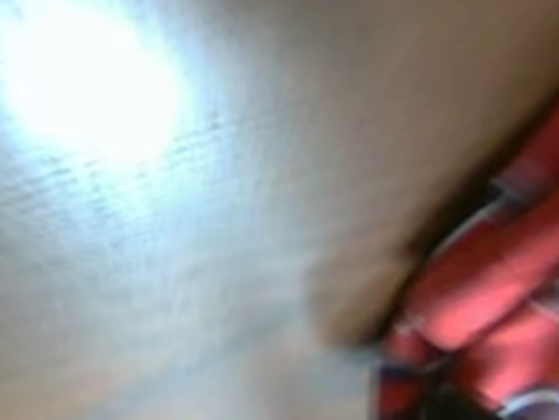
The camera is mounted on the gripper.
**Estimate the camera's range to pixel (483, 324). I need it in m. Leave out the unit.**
0.160

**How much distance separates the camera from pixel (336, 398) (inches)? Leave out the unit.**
8.1

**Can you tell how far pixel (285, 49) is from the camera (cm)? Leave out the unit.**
10.8

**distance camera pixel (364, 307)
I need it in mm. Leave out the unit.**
174

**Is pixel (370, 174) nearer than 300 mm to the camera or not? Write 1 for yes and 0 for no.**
1

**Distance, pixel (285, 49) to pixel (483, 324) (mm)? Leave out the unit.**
86

